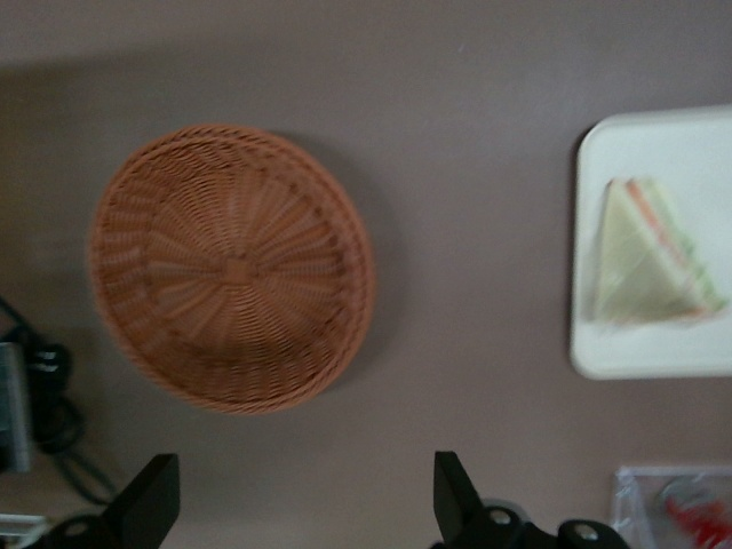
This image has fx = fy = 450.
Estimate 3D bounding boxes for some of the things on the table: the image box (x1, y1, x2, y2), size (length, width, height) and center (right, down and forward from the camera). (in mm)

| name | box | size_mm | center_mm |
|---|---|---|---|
| brown wicker basket | [90, 126, 375, 414] | [283, 275, 55] | [-133, -4, 464] |

